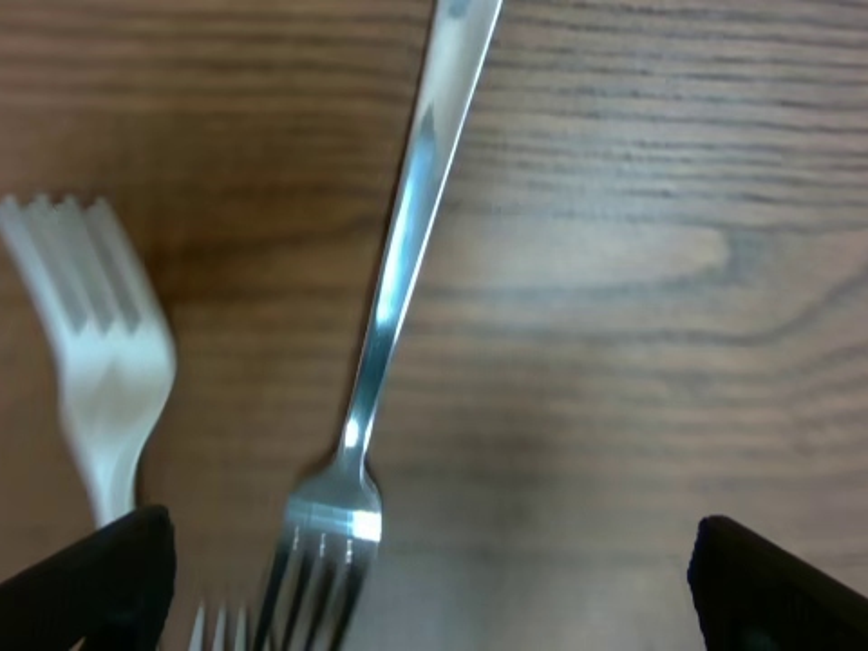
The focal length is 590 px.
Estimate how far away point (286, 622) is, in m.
0.15
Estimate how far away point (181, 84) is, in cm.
13.3
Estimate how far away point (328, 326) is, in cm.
14.2
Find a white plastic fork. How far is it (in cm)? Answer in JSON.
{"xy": [66, 241], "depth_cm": 13.8}
